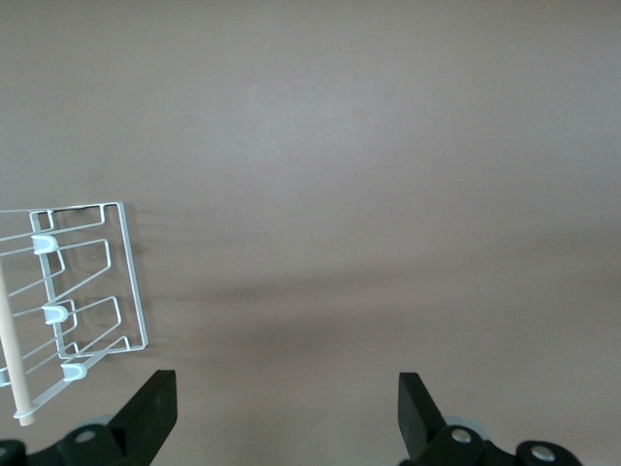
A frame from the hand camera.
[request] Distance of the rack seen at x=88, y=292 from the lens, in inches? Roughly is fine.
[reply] around 22 in
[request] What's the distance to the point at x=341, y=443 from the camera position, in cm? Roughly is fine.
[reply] around 61 cm
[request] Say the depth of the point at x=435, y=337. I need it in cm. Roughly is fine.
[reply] around 59 cm
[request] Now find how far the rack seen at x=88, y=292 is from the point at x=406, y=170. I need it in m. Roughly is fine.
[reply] around 0.51 m
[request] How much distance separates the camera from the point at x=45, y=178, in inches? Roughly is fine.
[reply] around 21 in
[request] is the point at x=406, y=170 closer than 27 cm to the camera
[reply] no
